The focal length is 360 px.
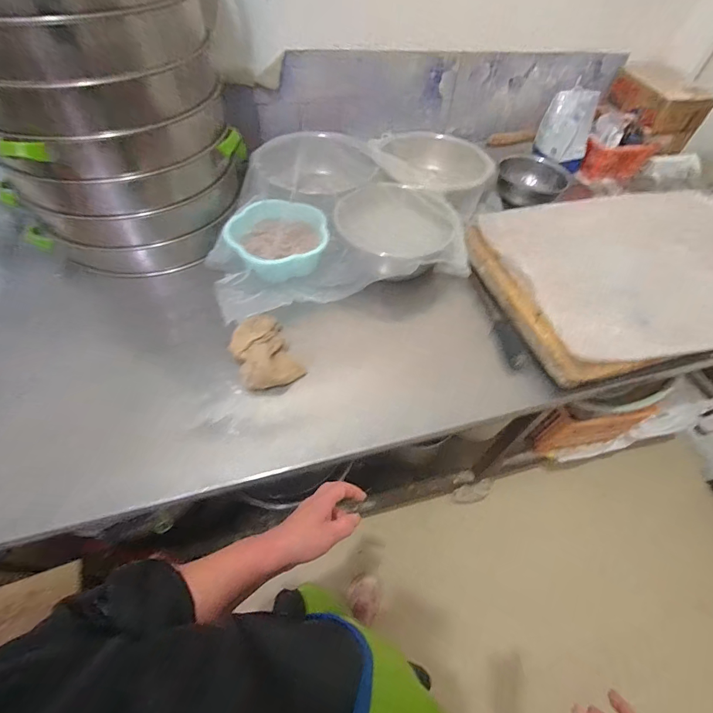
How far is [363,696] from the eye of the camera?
9.70 inches

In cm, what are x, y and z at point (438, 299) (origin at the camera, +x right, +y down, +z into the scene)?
(23.4, -16.4, 104.1)

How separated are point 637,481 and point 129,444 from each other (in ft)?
6.510

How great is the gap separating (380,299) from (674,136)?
146.5 cm

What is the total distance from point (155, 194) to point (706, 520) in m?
2.282

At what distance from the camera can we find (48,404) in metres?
0.983

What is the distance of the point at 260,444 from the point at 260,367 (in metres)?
0.162

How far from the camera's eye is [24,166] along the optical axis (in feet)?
2.543

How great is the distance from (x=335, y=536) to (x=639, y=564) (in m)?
1.684

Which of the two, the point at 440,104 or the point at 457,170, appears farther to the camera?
the point at 440,104

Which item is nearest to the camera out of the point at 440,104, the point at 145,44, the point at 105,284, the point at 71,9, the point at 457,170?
the point at 71,9

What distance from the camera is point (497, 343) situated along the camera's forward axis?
94.0cm

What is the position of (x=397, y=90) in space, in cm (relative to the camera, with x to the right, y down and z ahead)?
(15.5, -101.4, 138.3)

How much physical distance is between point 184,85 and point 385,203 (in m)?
0.548

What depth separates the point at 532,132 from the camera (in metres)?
1.624

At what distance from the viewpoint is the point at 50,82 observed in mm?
703

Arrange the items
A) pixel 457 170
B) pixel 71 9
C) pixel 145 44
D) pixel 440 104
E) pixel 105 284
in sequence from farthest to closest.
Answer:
pixel 440 104 > pixel 457 170 > pixel 105 284 > pixel 145 44 > pixel 71 9

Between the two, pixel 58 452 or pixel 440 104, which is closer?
pixel 58 452

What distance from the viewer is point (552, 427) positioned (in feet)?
4.007

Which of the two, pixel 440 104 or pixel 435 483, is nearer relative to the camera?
pixel 435 483

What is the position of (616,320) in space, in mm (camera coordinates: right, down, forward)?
(619, -86, 865)

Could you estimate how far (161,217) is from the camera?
971mm

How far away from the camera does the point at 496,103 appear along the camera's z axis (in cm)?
148.5
